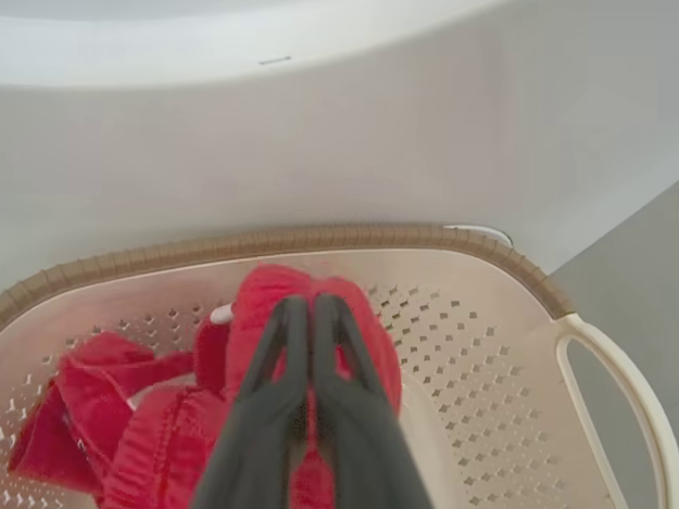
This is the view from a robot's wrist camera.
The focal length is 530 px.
Distance of pixel (x=313, y=200) from the lens? Tell me briefly.
=> 24.8 centimetres or so.
Distance of pixel (x=313, y=200) relative to pixel (x=599, y=479)? Tell me briefly.
=> It's about 18.4 centimetres.
So how far is pixel (x=519, y=170) from pixel (x=582, y=188)? Tell me briefly.
=> About 4.9 centimetres, straight-line.
I need the depth offset of pixel (x=519, y=170) relative to pixel (x=343, y=14), please. Tell me briefly.
=> Around 8.4 centimetres deeper.
Estimate the distance from the camera to pixel (x=582, y=188). Tell me briefly.
=> Depth: 28.1 centimetres.
Am I right that pixel (x=188, y=55) is closer to the camera than pixel (x=23, y=491), or not? (Y/N)
=> Y
